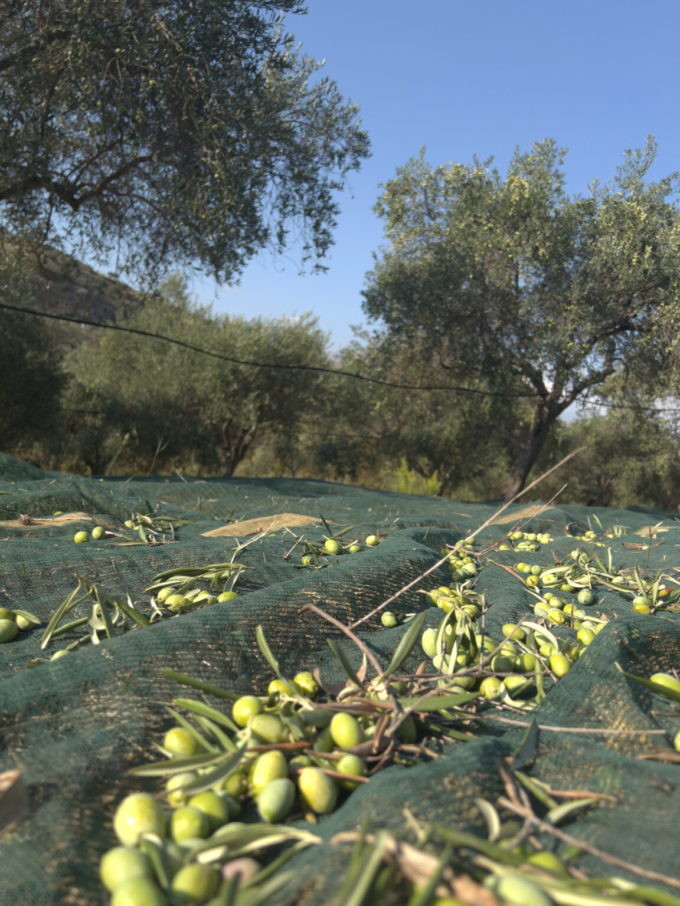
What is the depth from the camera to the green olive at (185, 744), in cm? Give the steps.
Edge pixels: (168, 730), (191, 756)
True size across the line of sight ~ 2.0 cm
Size in the image = sqrt((191 - 168)**2 + (756 - 730)**2) = 35 px
Focal length ~ 690 px
Depth = focal length * true size / size in the image = 690 * 2.0 / 35 = 39.4 cm
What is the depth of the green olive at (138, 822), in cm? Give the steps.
Edge pixels: (134, 793), (134, 845)
True size across the line of sight ~ 2.5 cm
Size in the image = 845 - 793 = 52 px
Depth = focal length * true size / size in the image = 690 * 2.5 / 52 = 33.2 cm
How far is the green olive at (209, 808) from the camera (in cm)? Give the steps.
Edge pixels: (198, 794), (225, 823)
True size across the line of sight ~ 2.0 cm
Size in the image = sqrt((225 - 198)**2 + (823 - 794)**2) = 40 px
Depth = focal length * true size / size in the image = 690 * 2.0 / 40 = 34.5 cm
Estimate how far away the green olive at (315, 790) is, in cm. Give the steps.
Edge pixels: (317, 767), (317, 813)
True size across the line of sight ~ 2.3 cm
Size in the image = 813 - 767 = 46 px
Depth = focal length * true size / size in the image = 690 * 2.3 / 46 = 34.5 cm
